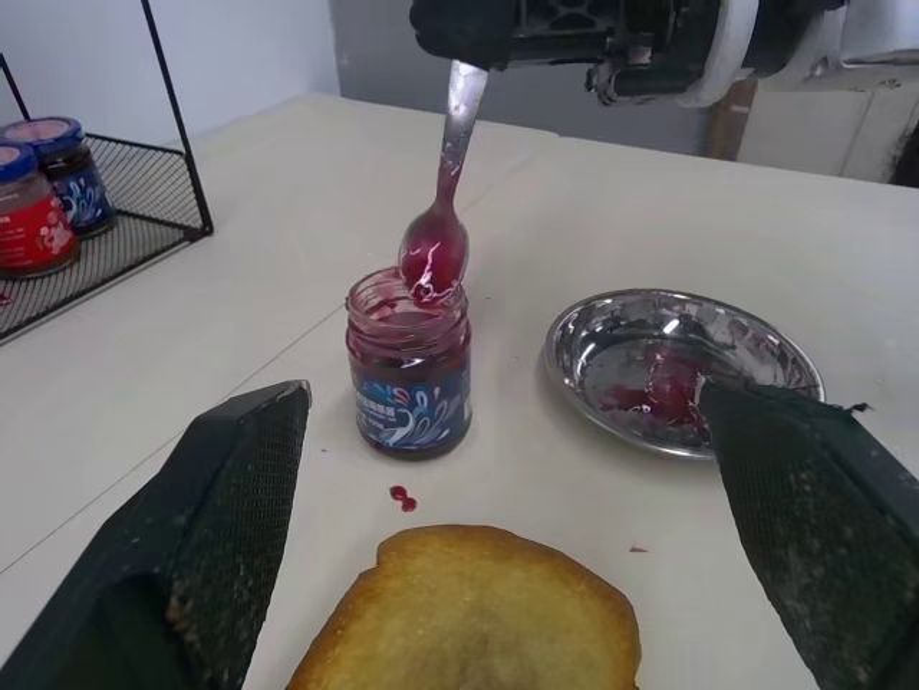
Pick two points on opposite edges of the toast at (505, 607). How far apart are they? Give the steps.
Real size ≈ 10.2 cm
Opposite edges: (336, 607), (632, 607)
Size in the image = 632 − 336 = 296 px
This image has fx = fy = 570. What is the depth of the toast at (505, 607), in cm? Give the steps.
Distance from the camera = focal length × real size / size in the image = 570 × 10.2 / 296 = 19.6 cm
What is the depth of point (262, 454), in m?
0.078
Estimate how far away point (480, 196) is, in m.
0.520
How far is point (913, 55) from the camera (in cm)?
19.6
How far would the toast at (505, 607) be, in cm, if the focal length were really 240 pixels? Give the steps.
Distance from the camera = focal length × real size / size in the image = 240 × 10.2 / 296 = 8.3 cm
